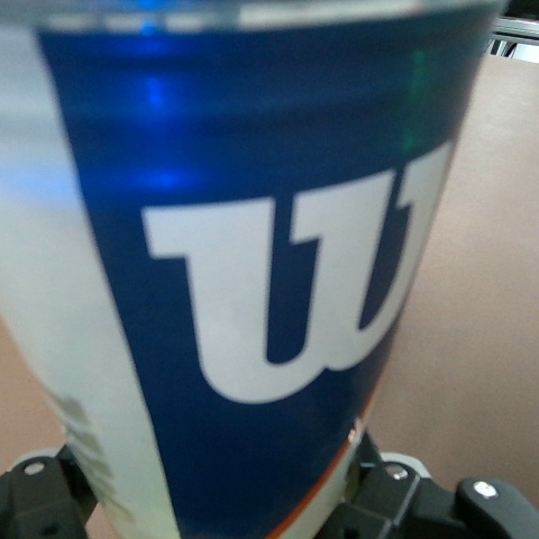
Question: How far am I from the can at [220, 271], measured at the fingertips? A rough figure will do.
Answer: 12 centimeters

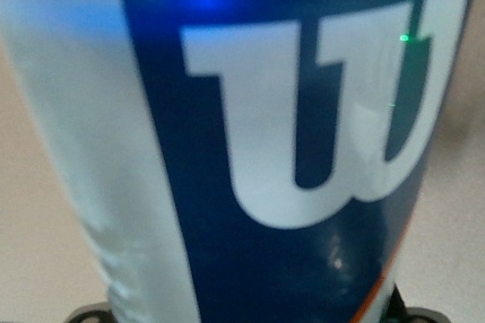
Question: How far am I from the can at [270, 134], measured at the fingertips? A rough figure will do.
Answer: 13 centimeters

